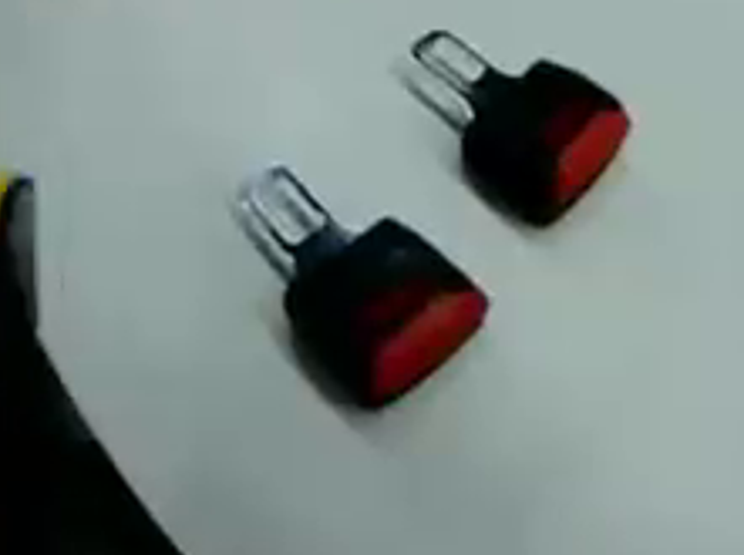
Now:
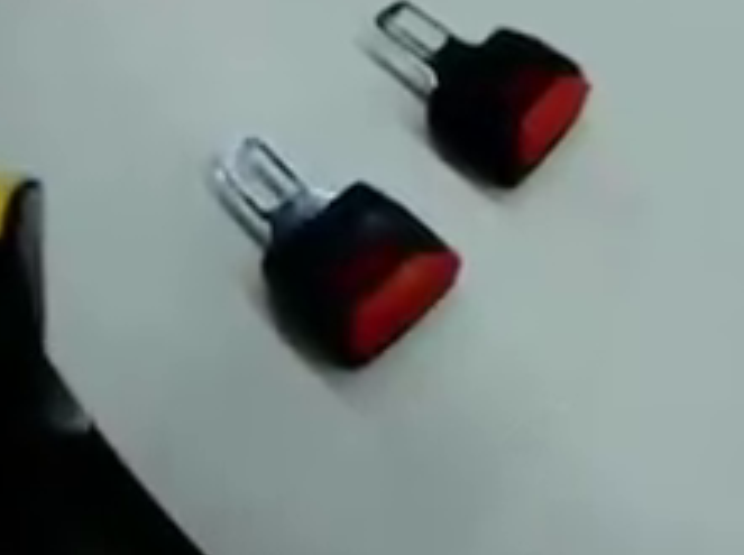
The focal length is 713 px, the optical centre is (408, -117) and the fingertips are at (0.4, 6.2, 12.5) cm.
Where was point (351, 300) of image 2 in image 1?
[375, 338]
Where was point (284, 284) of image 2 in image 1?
[307, 319]
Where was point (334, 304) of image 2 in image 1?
[358, 342]
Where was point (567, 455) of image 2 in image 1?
[589, 496]
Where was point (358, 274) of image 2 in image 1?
[383, 311]
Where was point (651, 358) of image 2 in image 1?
[680, 399]
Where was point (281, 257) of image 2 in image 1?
[304, 291]
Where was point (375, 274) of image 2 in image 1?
[400, 312]
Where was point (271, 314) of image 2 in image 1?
[292, 350]
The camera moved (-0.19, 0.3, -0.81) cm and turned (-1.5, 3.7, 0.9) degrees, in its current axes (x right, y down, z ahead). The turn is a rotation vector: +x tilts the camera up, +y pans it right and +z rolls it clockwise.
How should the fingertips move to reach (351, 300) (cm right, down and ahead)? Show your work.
Same point in image 1: (375, 338)
Lens distortion: too large to triangulate
Depth ≈ 18.0 cm
Right of the camera ≈ -1.6 cm
Down from the camera ≈ 12.0 cm
From the fingertips = (right, down, depth) - fingertips = (-1.6, 12.0, 18.0) - (0.4, 6.2, 12.5) = (-2.0, 5.8, 5.5) cm
If I closed now, would that point be between the fingertips? no
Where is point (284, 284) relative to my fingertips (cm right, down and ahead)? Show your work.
Same point in image 1: (307, 319)
Lens distortion: too large to triangulate
Depth ≈ 19.1 cm
Right of the camera ≈ -3.8 cm
Down from the camera ≈ 12.3 cm
From the fingertips = (right, down, depth) - fingertips = (-3.8, 12.3, 19.1) - (0.4, 6.2, 12.5) = (-4.2, 6.1, 6.6) cm
If I closed now, would that point be between the fingertips? no
